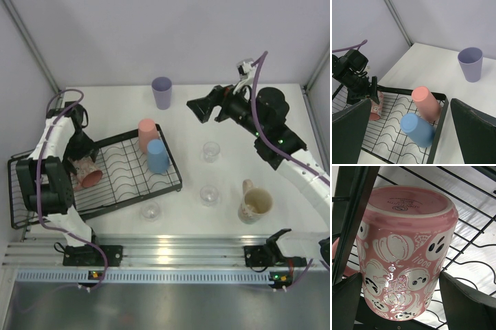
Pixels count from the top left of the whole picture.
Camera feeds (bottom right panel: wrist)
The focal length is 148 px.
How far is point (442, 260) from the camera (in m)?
0.12
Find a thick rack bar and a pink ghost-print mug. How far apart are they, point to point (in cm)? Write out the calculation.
Thick rack bar: at (352, 222), depth: about 7.3 cm
Pink ghost-print mug: at (405, 241), depth: about 8.9 cm
Difference in the image plane: about 2.8 cm
Depth difference = 8.9 - 7.3 = 1.6 cm
Distance = sqrt(difference in the image plane^2 + depth difference^2) = sqrt(2.8^2 + 1.6^2) = 3.2 cm
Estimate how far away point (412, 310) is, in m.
0.14
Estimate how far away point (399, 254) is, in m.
0.10
